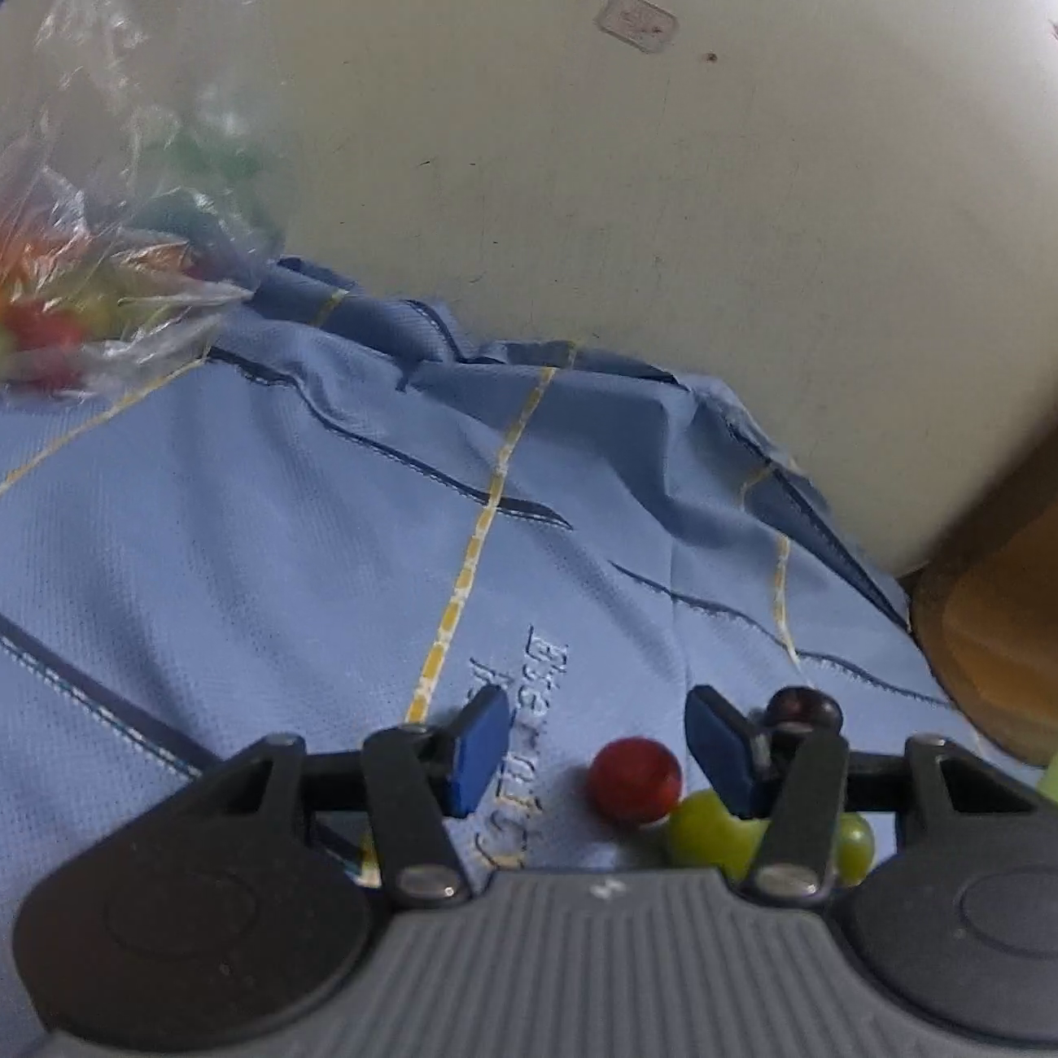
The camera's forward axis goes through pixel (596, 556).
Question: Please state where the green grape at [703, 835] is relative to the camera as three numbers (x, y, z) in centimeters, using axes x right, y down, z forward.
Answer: (2.5, 7.2, 14.5)

